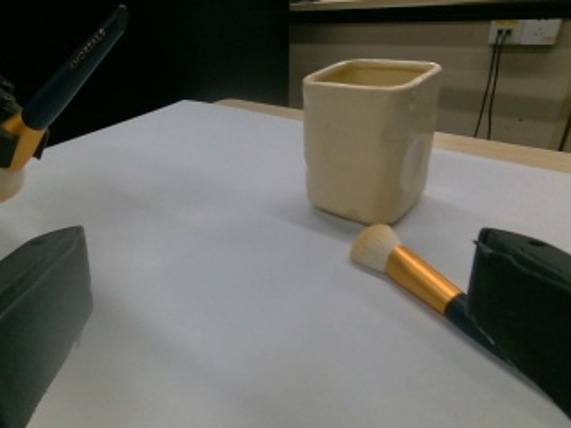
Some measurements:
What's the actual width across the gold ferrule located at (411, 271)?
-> 1.9 centimetres
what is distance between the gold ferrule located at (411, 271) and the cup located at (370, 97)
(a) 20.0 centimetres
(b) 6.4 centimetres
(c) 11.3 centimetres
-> c
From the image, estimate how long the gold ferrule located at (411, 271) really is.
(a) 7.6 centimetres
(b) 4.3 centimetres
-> b
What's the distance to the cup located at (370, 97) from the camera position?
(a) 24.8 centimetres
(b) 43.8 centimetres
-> a
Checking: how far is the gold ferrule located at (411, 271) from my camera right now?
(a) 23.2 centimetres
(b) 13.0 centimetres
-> a
